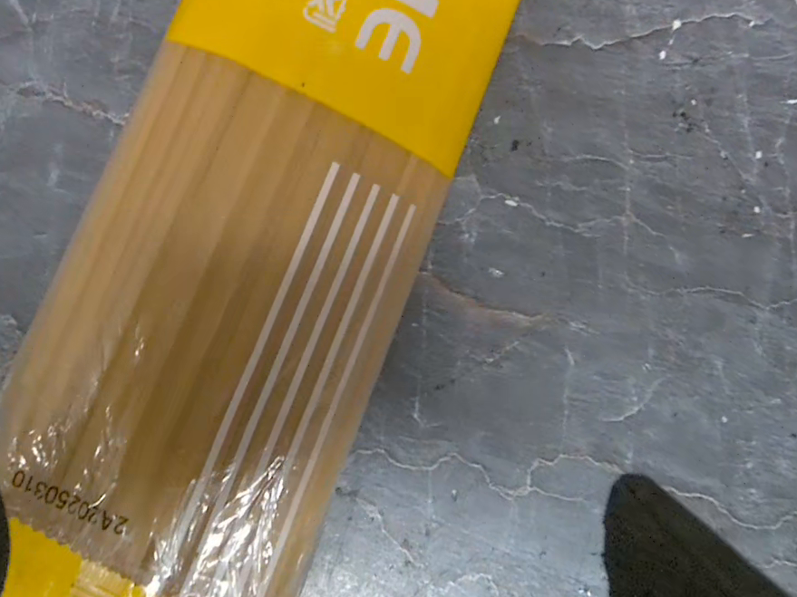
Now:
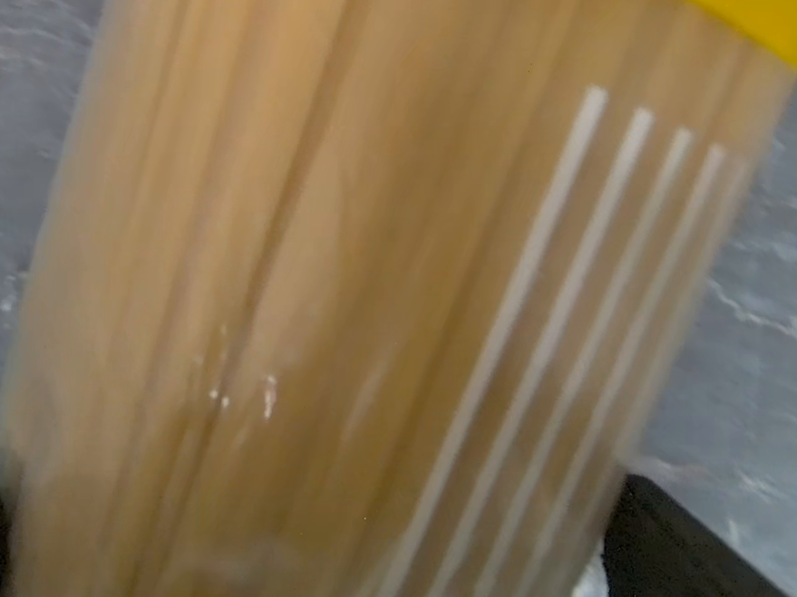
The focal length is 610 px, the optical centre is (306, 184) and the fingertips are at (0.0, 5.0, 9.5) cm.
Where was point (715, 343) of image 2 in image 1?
[536, 240]
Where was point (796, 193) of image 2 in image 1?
[564, 153]
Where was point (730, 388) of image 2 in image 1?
[549, 265]
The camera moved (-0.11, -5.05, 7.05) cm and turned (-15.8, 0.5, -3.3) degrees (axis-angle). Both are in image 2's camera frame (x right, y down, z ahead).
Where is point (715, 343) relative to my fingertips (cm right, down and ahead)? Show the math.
Same point in image 1: (536, 240)
Lens distortion: small
Corrected for the turn = (536, 240) rotated by (15.8, -0.5, 3.3) degrees = (533, 84)
Parallax in y = 84 − 343 = -259 px
Pixels from centre = 84 − 184 = -100 px
Depth = (focal length × move down − pixels from centre × move ahead) ÷ parallax = (610 × (-5.05) − (-100) × 7.05) ÷ (-259) = (-3080.5 − (-705)) ÷ (-259) = -2375.5 ÷ (-259) = 9.2 cm
Right of the camera = (x − centre x) × depth ÷ focal length = (715 − 306) × 9.2 ÷ 610 = 6.2 cm
Down from the camera = (y − centre y) × depth ÷ focal length = (343 − 184) × 9.2 ÷ 610 = 2.4 cm
From the fingertips = (right, down, depth) − fingertips = (6.2, 2.4, 9.2) − (0.0, 5.0, 9.5) = (6.2, -2.6, -0.3) cm
Between the fingers? no
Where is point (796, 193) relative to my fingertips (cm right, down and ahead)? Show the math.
Same point in image 1: (564, 153)
Lens distortion: small
Corrected for the turn = (564, 153) rotated by (15.8, -0.5, 3.3) degrees = (577, -6)
Parallax in x = 577 − 796 = -219 px
Pixels from centre = 577 − 306 = 271 px
Depth = (focal length × move right − pixels from centre × move ahead) ÷ parallax = (610 × (-0.11) − 271 × 7.05) ÷ (-219) = (-67.1 − 1910.55) ÷ (-219) = -1977.65 ÷ (-219) = 9.0 cm
Right of the camera = (x − centre x) × depth ÷ focal length = (796 − 306) × 9.0 ÷ 610 = 7.2 cm
Down from the camera = (y − centre y) × depth ÷ focal length = (193 − 184) × 9.0 ÷ 610 = 0.1 cm
From the fingertips = (right, down, depth) − fingertips = (7.2, 0.1, 9.0) − (0.0, 5.0, 9.5) = (7.2, -4.9, -0.5) cm
Between the fingers? no
